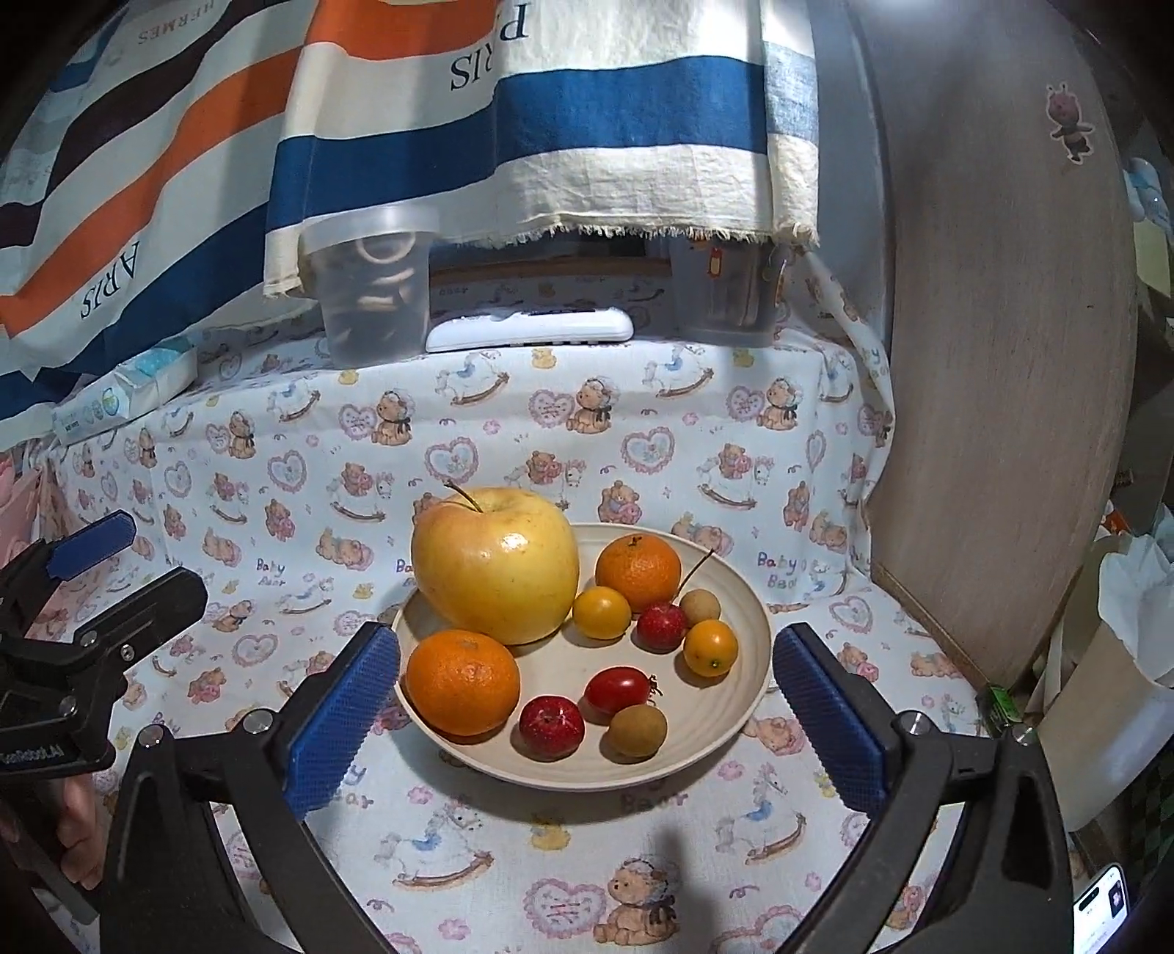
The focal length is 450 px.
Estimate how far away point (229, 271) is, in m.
0.249
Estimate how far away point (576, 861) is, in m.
0.127
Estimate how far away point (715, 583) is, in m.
0.260
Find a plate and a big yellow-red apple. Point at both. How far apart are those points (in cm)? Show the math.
Plate: pixel (706, 713), depth: about 18.6 cm
Big yellow-red apple: pixel (499, 568), depth: about 20.0 cm
Offset across the image: about 11.7 cm
Depth offset = 20.0 - 18.6 = 1.4 cm
Distance = sqrt(offset across the image^2 + depth offset^2) = sqrt(11.7^2 + 1.4^2) = 11.8 cm
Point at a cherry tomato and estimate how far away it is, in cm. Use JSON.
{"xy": [621, 687], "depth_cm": 18.4}
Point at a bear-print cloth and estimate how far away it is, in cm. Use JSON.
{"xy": [287, 478], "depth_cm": 28.2}
